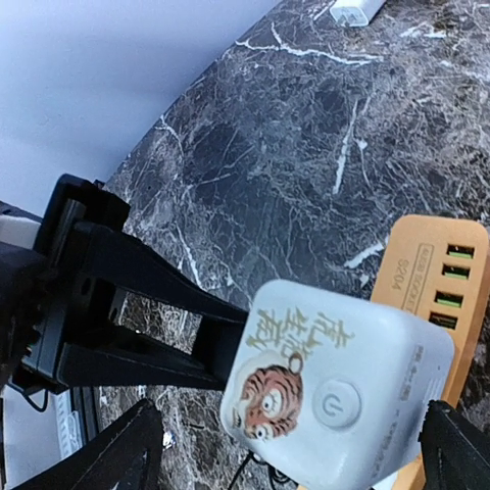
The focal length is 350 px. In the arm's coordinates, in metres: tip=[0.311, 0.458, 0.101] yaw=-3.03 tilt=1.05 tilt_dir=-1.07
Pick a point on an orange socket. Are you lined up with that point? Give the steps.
Orange socket: at (440, 271)
Spot straight below the gripper: (294, 423)
Offset right in the image ≈ 0.040 m
Offset up in the image ≈ 0.059 m
Image right, in the arm's axes = (cos(yaw), sin(yaw)) = (cos(-3.03), sin(-3.03)) = (-0.994, -0.111)
Image up, in the arm's axes = (-sin(yaw), cos(yaw)) = (0.111, -0.994)
Move = offset right · image right + offset up · image up = 0.040 · (-0.994, -0.111) + 0.059 · (0.111, -0.994) = (-0.033, -0.063) m
Goal = tip + move = (0.311, 0.458) + (-0.033, -0.063) = (0.278, 0.395) m
Length of the move = √((-0.033)² + (-0.063)²) = 0.071 m
Lined up (within 0.02 m)? 0.071 ≥ 0.02, so no
